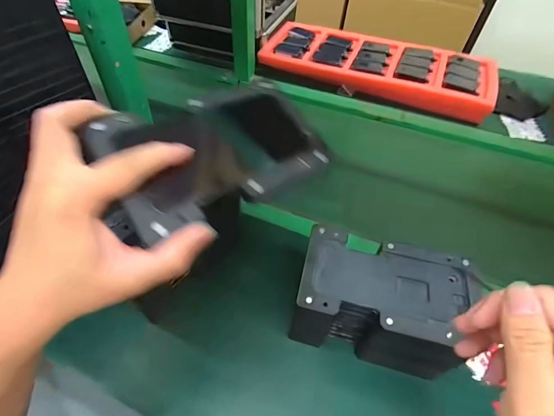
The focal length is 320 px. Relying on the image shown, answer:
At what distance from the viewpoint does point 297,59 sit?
81.5 cm

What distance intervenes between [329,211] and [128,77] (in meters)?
0.386

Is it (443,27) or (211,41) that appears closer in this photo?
(211,41)

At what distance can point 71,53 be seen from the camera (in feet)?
1.128

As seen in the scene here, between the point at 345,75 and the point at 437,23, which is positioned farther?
the point at 437,23

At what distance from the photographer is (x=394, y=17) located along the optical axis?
1626 mm

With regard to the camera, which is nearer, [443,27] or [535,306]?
[535,306]

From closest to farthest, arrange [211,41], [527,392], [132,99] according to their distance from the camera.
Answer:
[527,392]
[132,99]
[211,41]

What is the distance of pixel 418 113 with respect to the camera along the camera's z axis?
2.543ft

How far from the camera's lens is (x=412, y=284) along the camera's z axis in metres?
0.368

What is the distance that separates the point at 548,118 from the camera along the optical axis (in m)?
0.764

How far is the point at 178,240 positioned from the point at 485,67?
0.909 metres

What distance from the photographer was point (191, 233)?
21.0 centimetres

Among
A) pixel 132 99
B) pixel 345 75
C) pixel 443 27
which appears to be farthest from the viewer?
pixel 443 27

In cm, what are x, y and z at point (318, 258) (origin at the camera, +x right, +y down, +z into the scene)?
(4.8, 5.9, 37.4)

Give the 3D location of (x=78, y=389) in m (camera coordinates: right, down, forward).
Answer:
(-0.623, 0.568, 0.957)

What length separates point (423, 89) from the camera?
75.6 cm

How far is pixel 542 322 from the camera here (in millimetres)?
190

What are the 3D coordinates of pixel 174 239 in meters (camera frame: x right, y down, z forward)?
(-0.068, 0.021, 0.205)

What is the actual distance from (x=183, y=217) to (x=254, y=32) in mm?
715

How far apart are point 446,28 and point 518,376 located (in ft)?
5.958

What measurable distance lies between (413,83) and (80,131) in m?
0.750

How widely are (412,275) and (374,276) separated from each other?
4.3 cm
